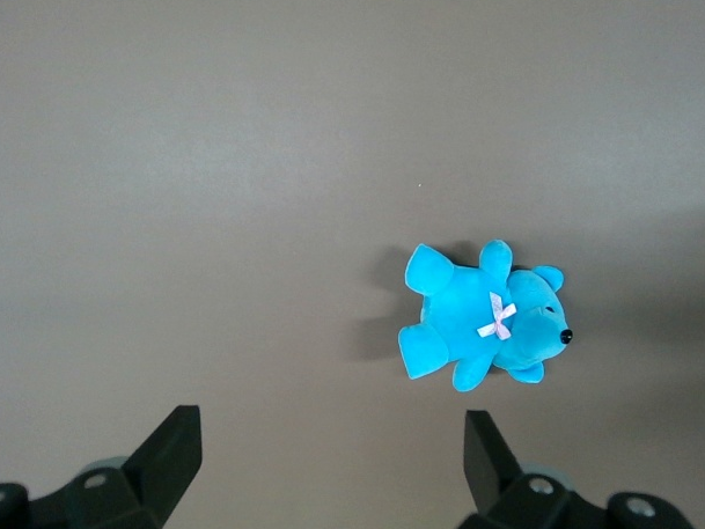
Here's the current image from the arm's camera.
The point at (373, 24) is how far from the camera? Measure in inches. I'd estimate 20 in.
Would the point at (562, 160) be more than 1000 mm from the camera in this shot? Nope
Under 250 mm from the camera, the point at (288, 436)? Nope
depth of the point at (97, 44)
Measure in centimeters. It's about 53 cm away.
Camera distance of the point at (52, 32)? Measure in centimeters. It's roughly 53 cm from the lens.
